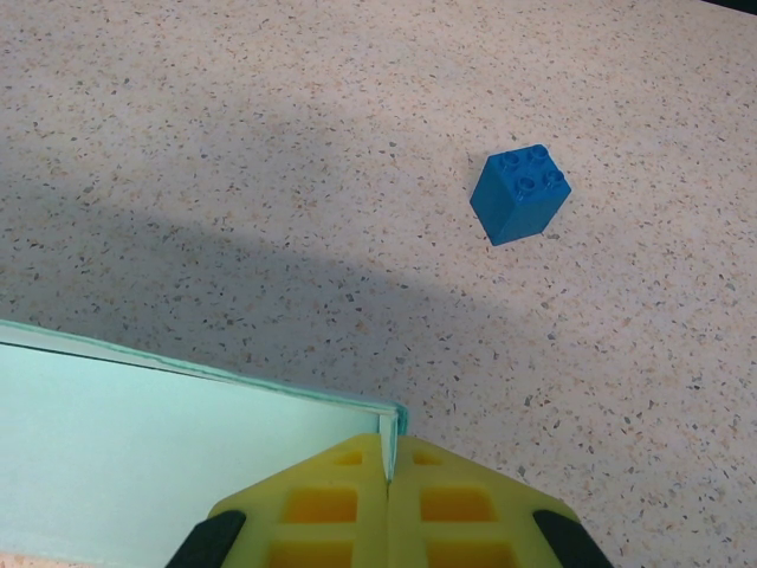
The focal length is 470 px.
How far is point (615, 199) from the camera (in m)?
0.28
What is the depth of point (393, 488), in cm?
7.0
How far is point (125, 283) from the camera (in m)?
0.23
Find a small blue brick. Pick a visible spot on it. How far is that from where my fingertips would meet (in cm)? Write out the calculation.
Where the fingertips would meet: pixel (387, 460), depth ≈ 9.3 cm
Small blue brick: pixel (522, 188), depth ≈ 21.9 cm
Ahead = object depth - fingertip depth = 21.9 - 9.3 = 12.6 cm
Right of the fingertips ≈ 6.6 cm
Down from the fingertips ≈ -8.2 cm
Straight-line distance = sqrt(ahead^2 + right^2 + down^2) = sqrt(12.6^2 + 6.6^2 + (-8.2)^2) = 16.4 cm
